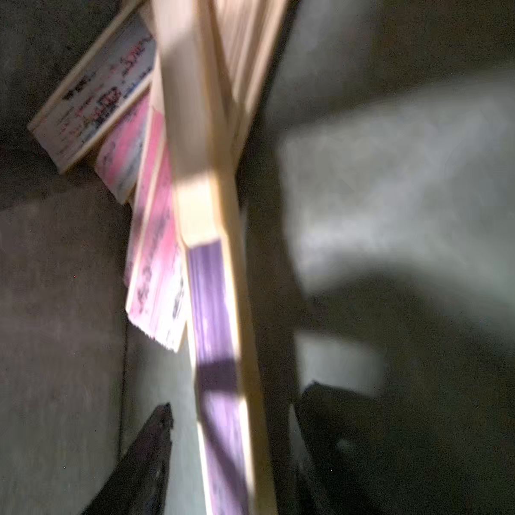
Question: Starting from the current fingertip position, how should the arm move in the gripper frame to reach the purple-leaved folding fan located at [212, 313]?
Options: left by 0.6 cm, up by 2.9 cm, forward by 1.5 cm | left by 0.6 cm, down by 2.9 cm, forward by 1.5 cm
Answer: left by 0.6 cm, up by 2.9 cm, forward by 1.5 cm

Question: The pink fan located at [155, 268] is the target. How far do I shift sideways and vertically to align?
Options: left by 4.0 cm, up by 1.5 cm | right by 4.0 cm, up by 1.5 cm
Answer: left by 4.0 cm, up by 1.5 cm

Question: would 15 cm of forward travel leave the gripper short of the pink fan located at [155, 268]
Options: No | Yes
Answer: No

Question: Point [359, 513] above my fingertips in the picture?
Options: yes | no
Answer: no

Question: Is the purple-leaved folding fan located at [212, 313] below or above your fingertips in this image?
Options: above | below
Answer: above

